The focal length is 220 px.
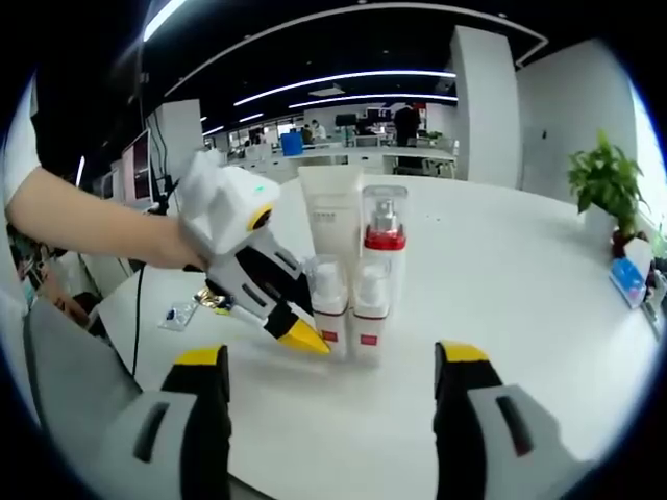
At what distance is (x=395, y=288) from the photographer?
0.20 meters

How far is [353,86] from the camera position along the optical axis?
4177mm

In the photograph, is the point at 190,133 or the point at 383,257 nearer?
the point at 383,257

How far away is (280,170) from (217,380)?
9.487ft

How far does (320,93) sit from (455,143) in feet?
10.81

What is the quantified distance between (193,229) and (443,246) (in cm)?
41.9

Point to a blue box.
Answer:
[627, 279]

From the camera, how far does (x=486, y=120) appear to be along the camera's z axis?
1.69 meters

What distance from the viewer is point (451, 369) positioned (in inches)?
2.80

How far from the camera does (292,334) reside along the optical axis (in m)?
0.17

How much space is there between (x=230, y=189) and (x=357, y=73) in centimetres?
475.4

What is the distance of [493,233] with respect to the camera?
0.42m

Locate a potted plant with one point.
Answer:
[607, 183]

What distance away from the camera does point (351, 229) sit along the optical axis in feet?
0.65

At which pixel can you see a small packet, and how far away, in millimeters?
(179, 315), 287 millimeters

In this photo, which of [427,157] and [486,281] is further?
[427,157]

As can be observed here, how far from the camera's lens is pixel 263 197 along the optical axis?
0.15m

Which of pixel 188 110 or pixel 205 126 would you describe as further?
pixel 205 126

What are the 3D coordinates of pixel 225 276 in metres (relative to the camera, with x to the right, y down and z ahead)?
(-0.087, 0.023, 0.165)

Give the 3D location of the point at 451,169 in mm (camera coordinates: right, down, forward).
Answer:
(1450, -964, 2231)

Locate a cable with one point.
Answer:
(138, 314)
